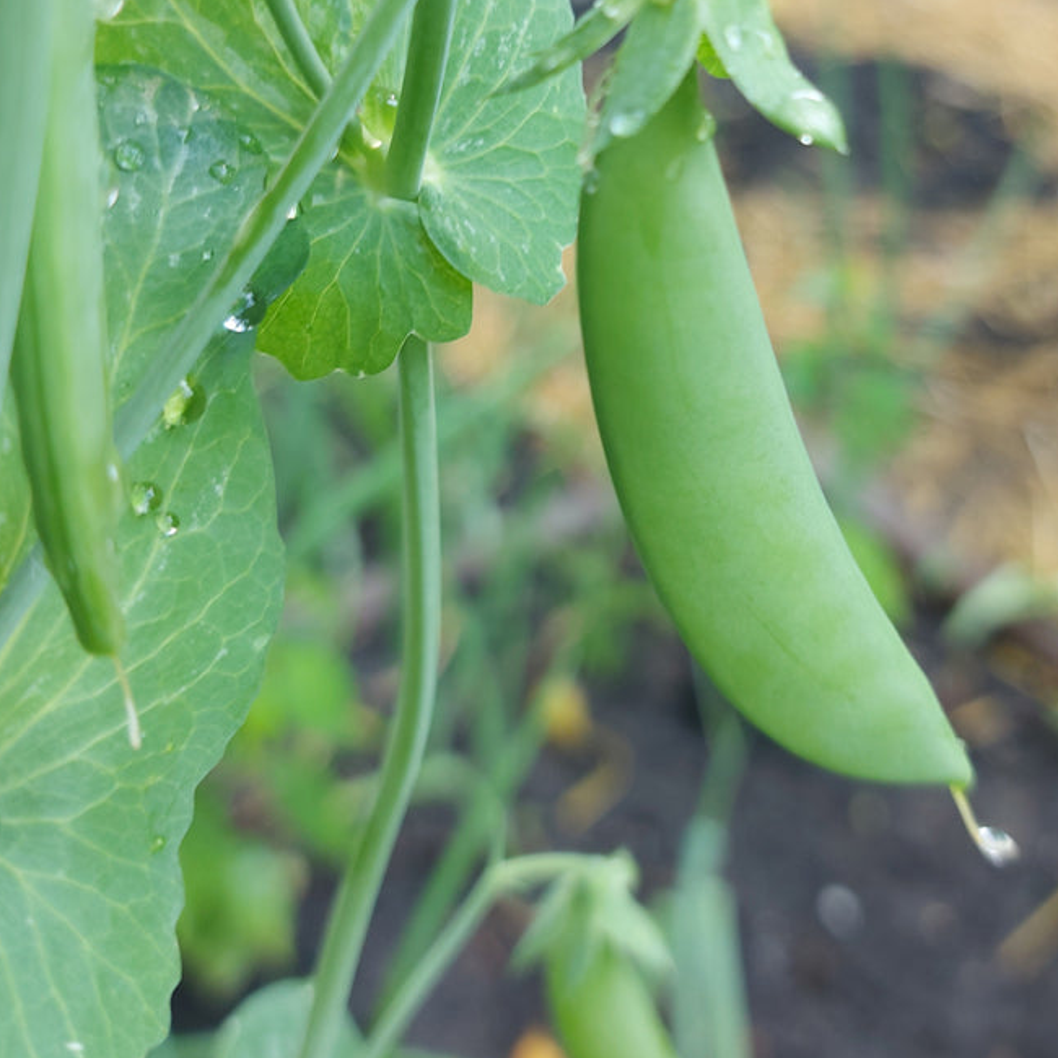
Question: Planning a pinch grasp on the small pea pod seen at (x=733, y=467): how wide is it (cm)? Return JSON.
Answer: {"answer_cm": 1.8}

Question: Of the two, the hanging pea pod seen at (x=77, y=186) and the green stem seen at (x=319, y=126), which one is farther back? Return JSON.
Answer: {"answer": "green stem"}

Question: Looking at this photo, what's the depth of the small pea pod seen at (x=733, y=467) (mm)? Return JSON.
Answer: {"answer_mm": 227}

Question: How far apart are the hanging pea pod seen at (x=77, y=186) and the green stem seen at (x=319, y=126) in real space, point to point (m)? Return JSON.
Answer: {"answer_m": 0.033}

